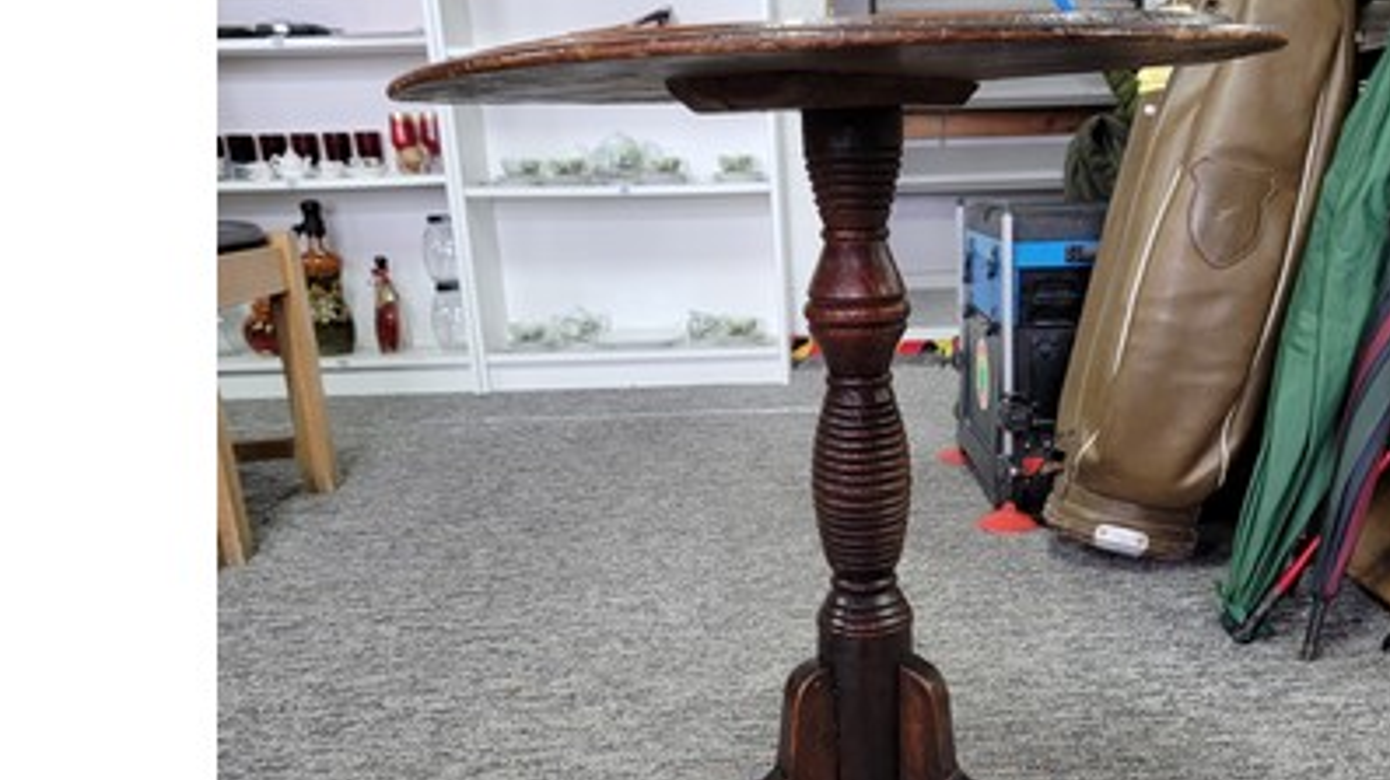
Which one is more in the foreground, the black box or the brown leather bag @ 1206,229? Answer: the brown leather bag
